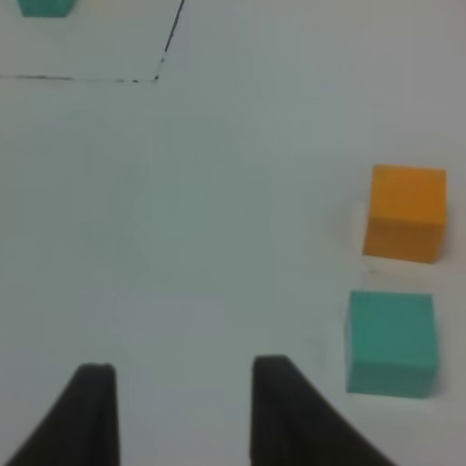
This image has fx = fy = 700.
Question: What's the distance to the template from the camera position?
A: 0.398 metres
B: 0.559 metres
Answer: B

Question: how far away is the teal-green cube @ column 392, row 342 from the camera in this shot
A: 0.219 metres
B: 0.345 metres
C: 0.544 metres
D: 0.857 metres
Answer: B

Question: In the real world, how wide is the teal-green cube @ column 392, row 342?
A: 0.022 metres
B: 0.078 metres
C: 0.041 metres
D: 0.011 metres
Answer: C

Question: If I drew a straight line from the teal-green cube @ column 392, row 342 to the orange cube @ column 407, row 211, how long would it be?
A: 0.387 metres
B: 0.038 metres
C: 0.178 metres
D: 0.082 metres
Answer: D

